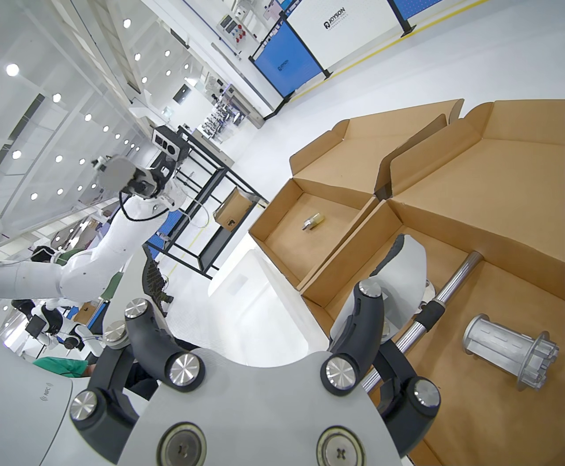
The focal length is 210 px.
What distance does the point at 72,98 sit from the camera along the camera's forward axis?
3.38 metres

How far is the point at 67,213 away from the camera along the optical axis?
441.3cm

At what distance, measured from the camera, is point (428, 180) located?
32.1 cm

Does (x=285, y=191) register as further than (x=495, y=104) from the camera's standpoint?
Yes

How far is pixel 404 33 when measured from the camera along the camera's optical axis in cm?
218.8

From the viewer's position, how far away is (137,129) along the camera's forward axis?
486.7 cm

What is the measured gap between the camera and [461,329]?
224 mm

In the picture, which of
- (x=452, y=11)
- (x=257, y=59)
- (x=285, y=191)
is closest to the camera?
(x=285, y=191)

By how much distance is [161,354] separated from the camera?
0.06 metres

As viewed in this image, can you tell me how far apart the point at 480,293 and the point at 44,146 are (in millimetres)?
5215

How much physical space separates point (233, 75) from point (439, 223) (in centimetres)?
406.7

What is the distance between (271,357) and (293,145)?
8.707 ft

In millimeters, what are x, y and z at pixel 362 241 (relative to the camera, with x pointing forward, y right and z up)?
(353, 151, -41)

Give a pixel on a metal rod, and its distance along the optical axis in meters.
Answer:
(454, 279), 0.247 meters

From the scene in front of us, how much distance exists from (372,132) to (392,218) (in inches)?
11.12

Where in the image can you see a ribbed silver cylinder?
(507, 351)

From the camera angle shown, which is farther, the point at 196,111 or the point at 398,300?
the point at 196,111

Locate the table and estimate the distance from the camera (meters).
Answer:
(265, 317), 0.478 meters

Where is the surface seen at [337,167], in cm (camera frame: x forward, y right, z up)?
(52.3, 16.2, 12.2)

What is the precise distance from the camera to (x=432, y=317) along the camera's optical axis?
0.714ft
